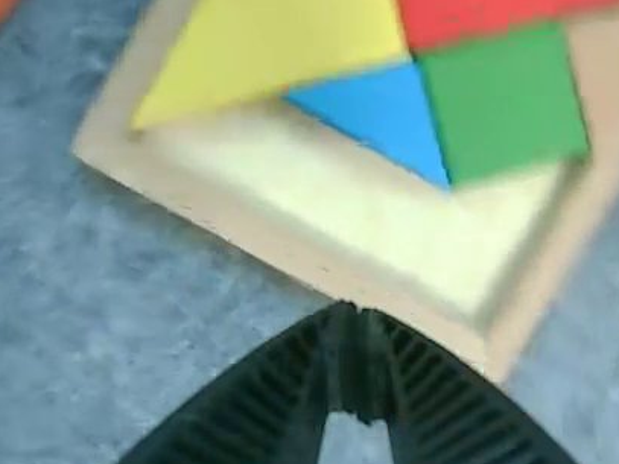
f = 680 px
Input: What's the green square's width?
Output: about 3.5cm
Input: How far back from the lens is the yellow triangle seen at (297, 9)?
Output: about 16.2cm
